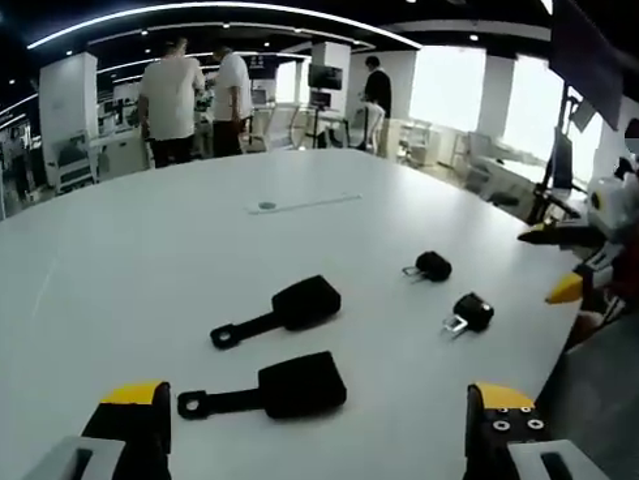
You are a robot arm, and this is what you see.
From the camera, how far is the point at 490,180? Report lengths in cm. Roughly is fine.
roughly 215 centimetres
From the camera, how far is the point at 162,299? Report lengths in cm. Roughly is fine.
roughly 32 centimetres
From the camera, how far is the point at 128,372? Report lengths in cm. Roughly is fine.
roughly 22 centimetres
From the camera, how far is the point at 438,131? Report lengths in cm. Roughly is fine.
roughly 441 centimetres
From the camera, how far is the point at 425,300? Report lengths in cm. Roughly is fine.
roughly 36 centimetres
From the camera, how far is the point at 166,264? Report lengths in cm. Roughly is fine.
roughly 39 centimetres
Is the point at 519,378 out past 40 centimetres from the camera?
no
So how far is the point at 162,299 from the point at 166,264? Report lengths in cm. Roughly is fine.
roughly 9 centimetres
